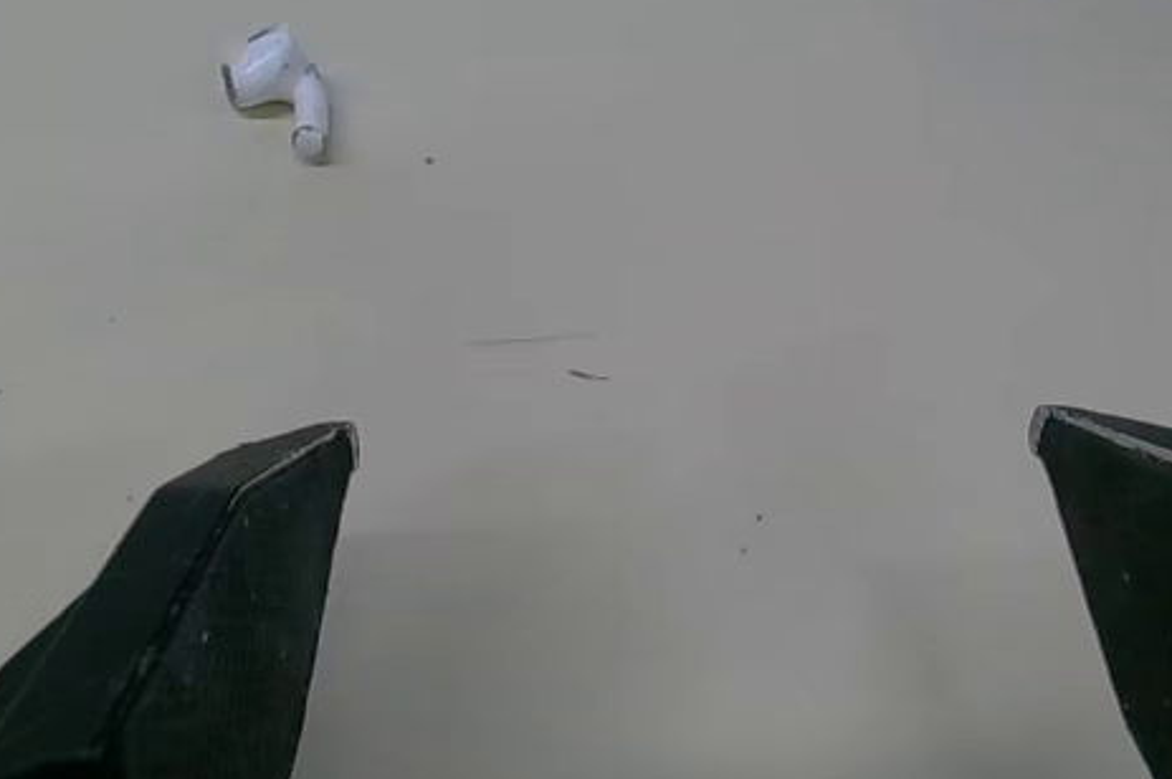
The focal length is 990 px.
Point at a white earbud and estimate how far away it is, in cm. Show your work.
Pixel: (272, 69)
Edge pixels: (246, 45), (323, 155)
Apparent size = sqrt((323 - 246)**2 + (155 - 45)**2) = 134 px
Physical size ~ 2.6 cm
Distance from the camera = focal length * physical size / apparent size = 990 * 2.6 / 134 = 19.2 cm
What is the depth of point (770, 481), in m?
0.146
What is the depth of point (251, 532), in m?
0.076
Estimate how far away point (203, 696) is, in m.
0.066
